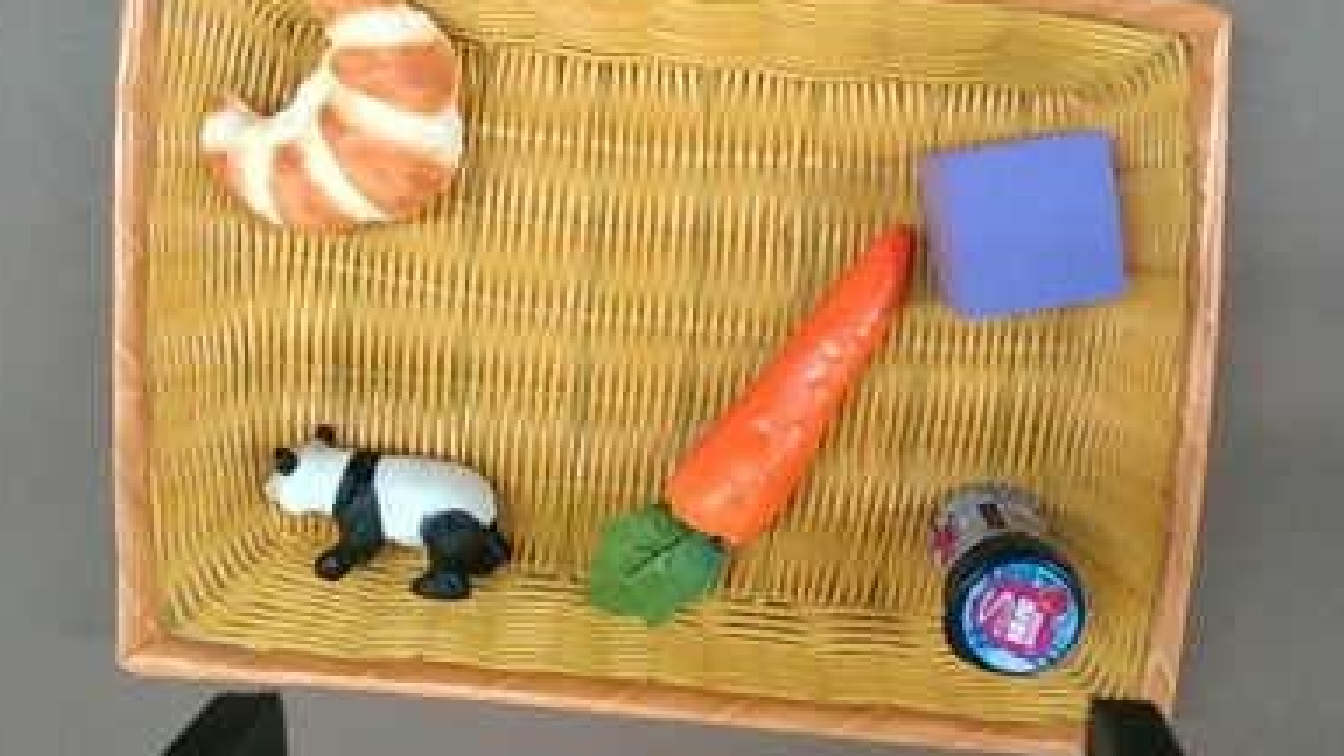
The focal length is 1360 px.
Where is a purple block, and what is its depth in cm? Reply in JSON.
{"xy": [1016, 222], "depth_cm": 48.2}
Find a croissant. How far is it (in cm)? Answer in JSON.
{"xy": [348, 110], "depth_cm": 49.3}
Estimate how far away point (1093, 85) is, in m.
0.526
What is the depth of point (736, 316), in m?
0.551
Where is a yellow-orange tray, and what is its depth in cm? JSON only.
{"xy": [687, 694], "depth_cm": 50.1}
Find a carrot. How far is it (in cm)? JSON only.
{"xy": [789, 418], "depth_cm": 51.8}
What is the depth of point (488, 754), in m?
0.572
